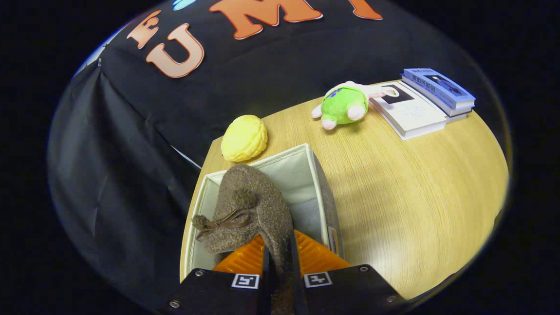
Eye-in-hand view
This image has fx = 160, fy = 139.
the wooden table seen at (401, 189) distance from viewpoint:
242 millimeters
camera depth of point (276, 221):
131 millimeters
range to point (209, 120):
737 millimeters
